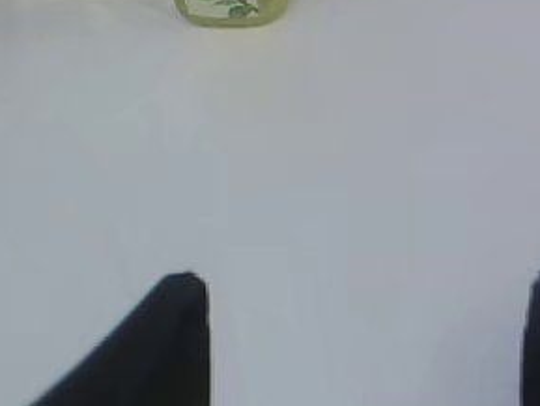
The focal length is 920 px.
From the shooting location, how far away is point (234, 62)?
0.47m

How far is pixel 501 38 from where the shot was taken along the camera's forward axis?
0.46 meters

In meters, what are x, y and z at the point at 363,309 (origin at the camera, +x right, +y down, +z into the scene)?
(0.039, 0.044, 0.388)

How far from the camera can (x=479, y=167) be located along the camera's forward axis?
41.8 centimetres

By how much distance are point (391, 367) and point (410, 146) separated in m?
0.11

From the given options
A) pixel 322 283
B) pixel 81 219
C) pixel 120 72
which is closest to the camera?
pixel 322 283

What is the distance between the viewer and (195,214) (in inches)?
16.69

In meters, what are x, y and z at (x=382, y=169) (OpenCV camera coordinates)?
(0.052, -0.015, 0.424)

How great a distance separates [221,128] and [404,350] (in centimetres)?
14.2

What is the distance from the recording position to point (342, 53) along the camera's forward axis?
46.4 cm

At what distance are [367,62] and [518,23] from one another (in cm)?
8.2

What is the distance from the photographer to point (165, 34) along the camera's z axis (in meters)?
0.48

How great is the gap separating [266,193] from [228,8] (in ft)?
0.35

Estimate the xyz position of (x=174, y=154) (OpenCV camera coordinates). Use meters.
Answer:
(-0.045, -0.023, 0.443)

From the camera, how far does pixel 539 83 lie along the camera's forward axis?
1.439 feet

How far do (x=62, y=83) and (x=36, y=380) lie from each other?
0.511ft

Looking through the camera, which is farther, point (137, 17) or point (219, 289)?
point (137, 17)

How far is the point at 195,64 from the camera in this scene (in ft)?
1.54

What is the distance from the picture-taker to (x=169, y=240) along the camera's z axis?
41.8cm

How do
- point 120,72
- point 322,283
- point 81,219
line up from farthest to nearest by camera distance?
point 120,72, point 81,219, point 322,283

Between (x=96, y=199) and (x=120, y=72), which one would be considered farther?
(x=120, y=72)

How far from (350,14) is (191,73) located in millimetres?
89
